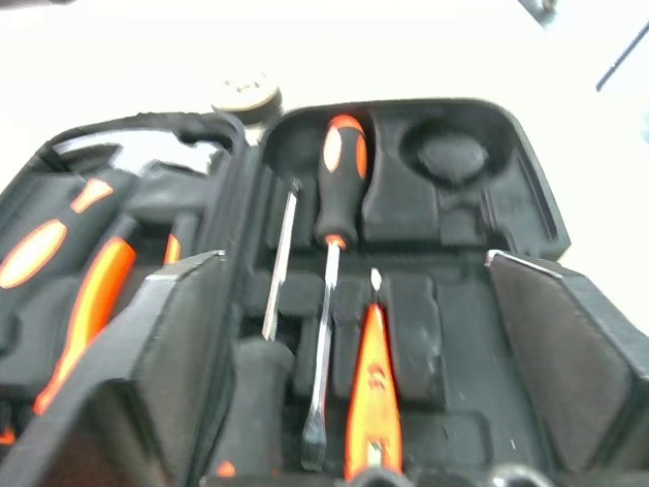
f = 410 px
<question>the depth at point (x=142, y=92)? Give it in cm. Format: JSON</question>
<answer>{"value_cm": 32.7}</answer>
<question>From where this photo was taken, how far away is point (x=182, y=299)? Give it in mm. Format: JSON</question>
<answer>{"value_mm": 74}</answer>
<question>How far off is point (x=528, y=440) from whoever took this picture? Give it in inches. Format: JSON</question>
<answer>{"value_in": 5.6}</answer>
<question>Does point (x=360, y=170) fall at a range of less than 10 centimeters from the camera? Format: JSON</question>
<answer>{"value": false}</answer>
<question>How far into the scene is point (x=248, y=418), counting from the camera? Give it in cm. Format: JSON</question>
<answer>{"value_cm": 14.1}</answer>
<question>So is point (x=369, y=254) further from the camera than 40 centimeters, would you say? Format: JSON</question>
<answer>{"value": false}</answer>
